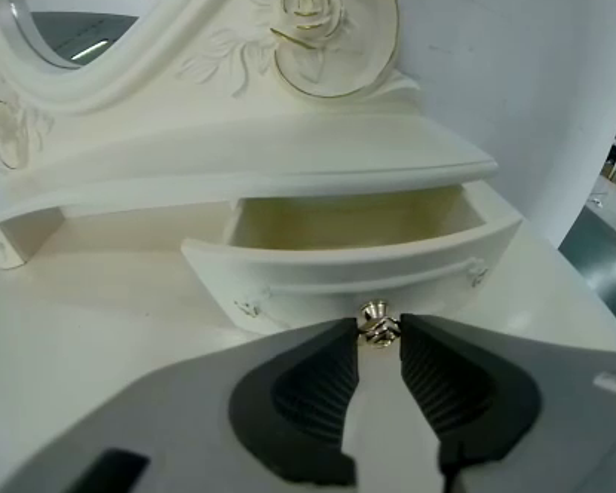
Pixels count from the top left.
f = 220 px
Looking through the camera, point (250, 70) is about 17.7 centimeters away.
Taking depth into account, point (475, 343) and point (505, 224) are 7.4 centimeters apart.
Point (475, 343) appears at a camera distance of 6.3 centimeters.
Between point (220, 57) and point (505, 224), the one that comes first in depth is point (505, 224).
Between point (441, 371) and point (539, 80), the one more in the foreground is point (441, 371).
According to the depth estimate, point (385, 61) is 15.9 centimeters from the camera.
